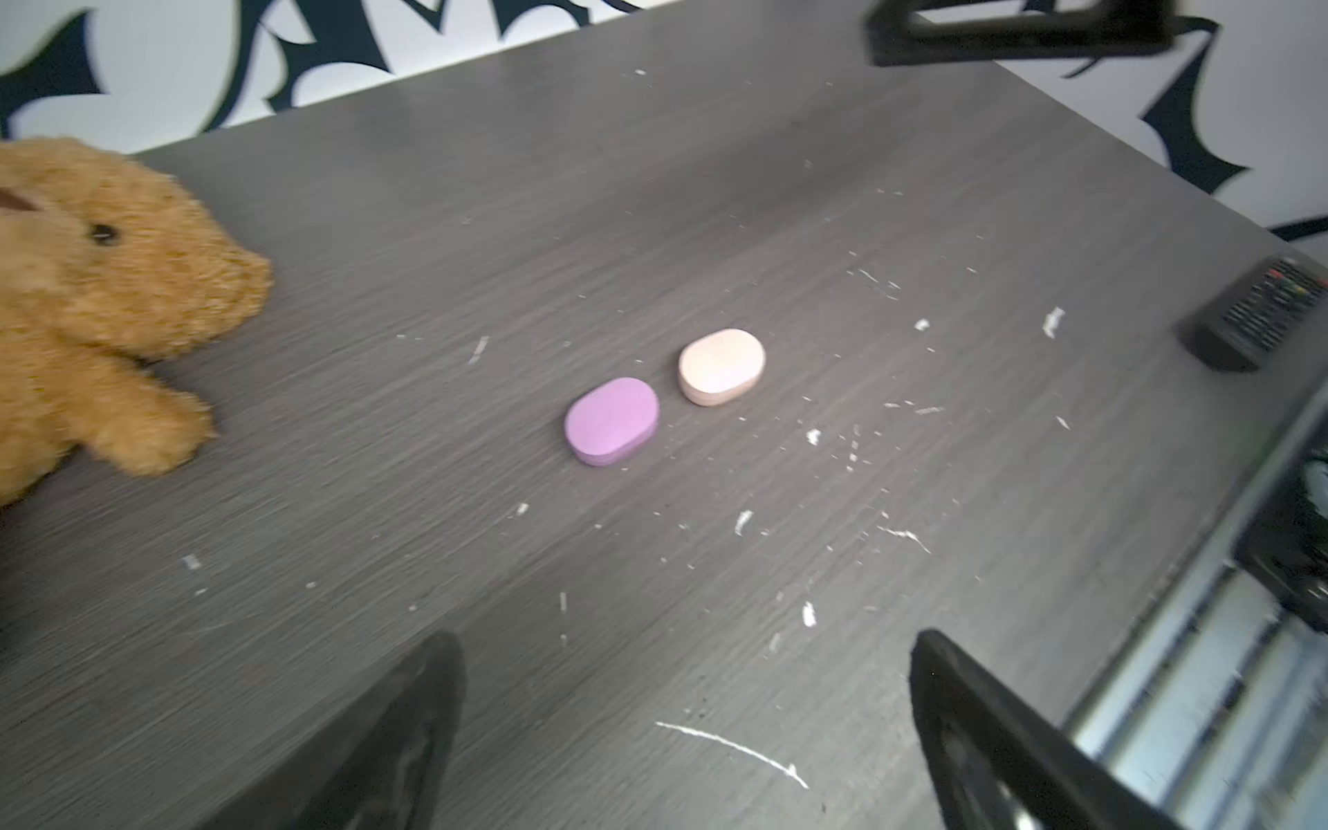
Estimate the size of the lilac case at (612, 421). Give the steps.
True span ≈ 6.0 cm
Edges: (571, 446), (656, 395)
Apparent span = √((656 − 571)² + (446 − 395)²) = 99 px
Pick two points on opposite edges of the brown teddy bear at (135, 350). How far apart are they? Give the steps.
True span ≈ 17.8 cm
Edges: (135, 161), (135, 474)
Apparent span = 474 − 161 = 313 px
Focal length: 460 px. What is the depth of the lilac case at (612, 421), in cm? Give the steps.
Distance from the camera = focal length × true span / apparent span = 460 × 6.0 / 99 = 27.9 cm
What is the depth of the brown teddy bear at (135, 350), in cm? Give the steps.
Distance from the camera = focal length × true span / apparent span = 460 × 17.8 / 313 = 26.2 cm
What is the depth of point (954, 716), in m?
0.078
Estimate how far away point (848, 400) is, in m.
0.332
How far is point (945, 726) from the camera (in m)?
0.081
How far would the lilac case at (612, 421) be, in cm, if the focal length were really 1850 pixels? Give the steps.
Distance from the camera = focal length × true span / apparent span = 1850 × 6.0 / 99 = 112.1 cm
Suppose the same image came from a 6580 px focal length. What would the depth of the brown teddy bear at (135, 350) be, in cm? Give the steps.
Distance from the camera = focal length × true span / apparent span = 6580 × 17.8 / 313 = 374.2 cm
